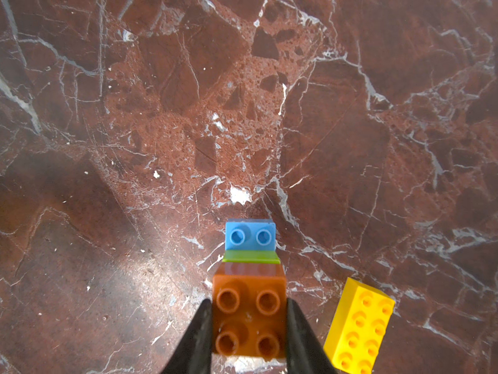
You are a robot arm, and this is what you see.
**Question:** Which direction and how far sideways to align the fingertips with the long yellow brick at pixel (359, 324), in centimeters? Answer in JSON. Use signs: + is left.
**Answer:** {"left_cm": -8.8}

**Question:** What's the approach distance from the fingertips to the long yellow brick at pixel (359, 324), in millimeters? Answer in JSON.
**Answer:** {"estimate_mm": 43}

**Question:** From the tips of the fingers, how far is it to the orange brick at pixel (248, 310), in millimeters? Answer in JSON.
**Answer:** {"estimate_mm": 9}

